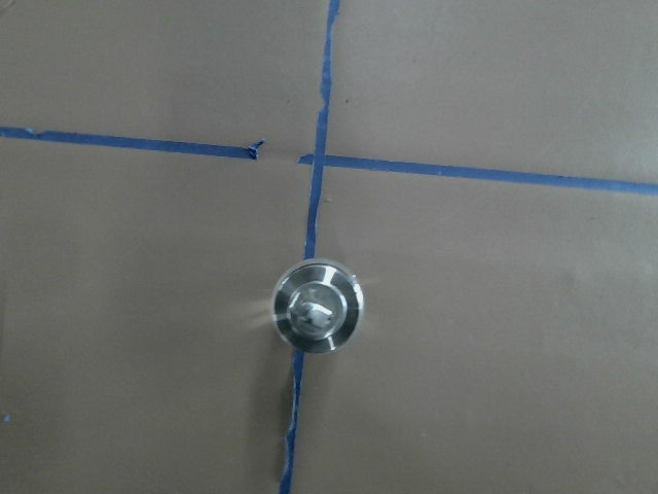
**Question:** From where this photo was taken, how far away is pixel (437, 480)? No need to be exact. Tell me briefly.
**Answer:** Around 437 millimetres.

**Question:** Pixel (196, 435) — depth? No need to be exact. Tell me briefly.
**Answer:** Close to 434 millimetres.

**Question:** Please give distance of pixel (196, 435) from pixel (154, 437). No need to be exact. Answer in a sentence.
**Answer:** They're about 38 millimetres apart.

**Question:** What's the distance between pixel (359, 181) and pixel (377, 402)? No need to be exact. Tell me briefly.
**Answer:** Roughly 205 millimetres.

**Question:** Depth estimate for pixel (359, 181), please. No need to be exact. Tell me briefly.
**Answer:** 443 millimetres from the camera.

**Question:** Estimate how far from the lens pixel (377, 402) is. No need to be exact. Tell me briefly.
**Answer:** Approximately 438 millimetres.

